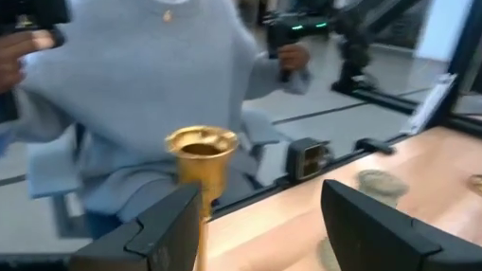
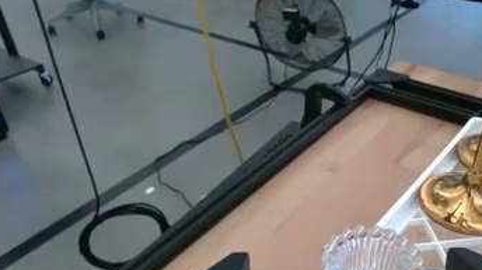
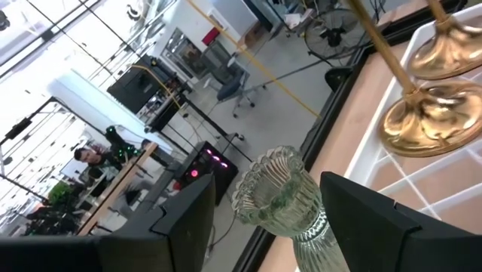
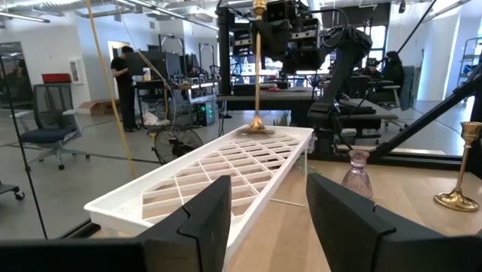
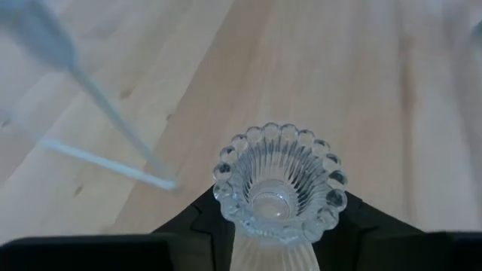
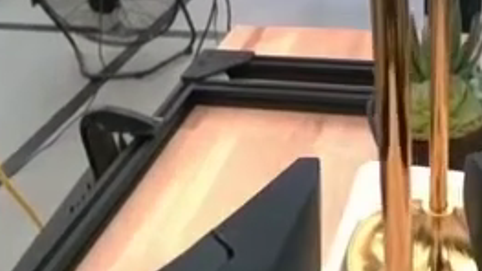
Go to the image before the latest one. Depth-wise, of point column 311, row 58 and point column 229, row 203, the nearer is point column 229, row 203.
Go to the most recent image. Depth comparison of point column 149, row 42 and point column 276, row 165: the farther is point column 149, row 42.
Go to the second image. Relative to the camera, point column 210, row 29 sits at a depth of 3.594 metres.
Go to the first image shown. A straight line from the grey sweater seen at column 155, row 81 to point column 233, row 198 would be 0.349 metres long.
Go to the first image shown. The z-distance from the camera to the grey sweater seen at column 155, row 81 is 0.620 metres.
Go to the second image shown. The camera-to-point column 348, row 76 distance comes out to 2.851 metres.
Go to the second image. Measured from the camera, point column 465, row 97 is 0.722 metres away.
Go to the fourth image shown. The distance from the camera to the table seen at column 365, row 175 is 0.515 metres.
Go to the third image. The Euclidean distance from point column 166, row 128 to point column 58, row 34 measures 1.942 metres.
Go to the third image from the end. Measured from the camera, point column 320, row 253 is 0.356 metres away.
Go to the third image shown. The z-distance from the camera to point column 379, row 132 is 0.193 metres.
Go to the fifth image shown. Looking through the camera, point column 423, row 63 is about 0.244 metres away.
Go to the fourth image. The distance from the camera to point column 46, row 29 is 4.927 metres.
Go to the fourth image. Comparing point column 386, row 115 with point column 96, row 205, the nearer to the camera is point column 96, row 205.
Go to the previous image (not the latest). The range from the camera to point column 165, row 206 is 0.169 metres.
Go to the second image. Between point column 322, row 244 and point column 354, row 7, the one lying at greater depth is point column 354, row 7.
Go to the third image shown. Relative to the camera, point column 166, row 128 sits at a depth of 2.791 metres.
